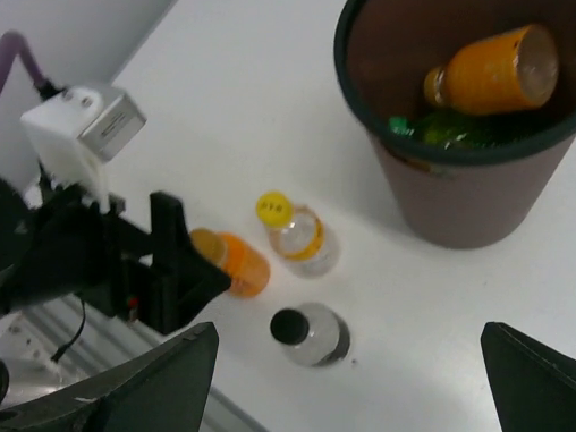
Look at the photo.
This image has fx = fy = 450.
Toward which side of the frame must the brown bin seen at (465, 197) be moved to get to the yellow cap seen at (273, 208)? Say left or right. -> Left.
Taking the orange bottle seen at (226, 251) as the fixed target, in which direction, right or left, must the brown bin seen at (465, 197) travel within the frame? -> Left.
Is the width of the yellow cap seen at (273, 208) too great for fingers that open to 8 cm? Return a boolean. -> False
